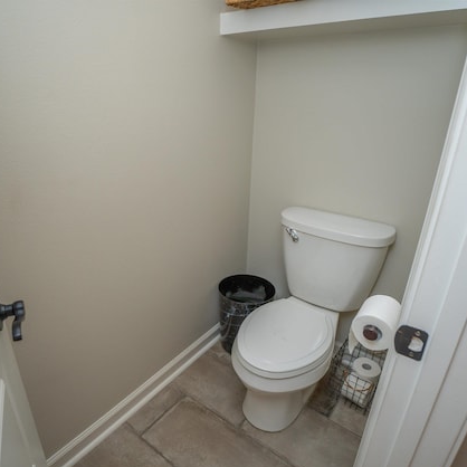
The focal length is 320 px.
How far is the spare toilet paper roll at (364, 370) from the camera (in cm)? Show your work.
Endpoints: (351, 368), (381, 368)
Real size ≈ 11.3 cm
Apparent size = 381 − 351 = 30 px
Distance = focal length × real size ÷ apparent size = 320 × 11.3 ÷ 30 = 120.5 cm
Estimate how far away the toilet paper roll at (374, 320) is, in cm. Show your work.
Endpoints: (374, 294), (374, 351)
Real size ≈ 14.0 cm
Apparent size = 351 − 294 = 57 px
Distance = focal length × real size ÷ apparent size = 320 × 14.0 ÷ 57 = 78.6 cm
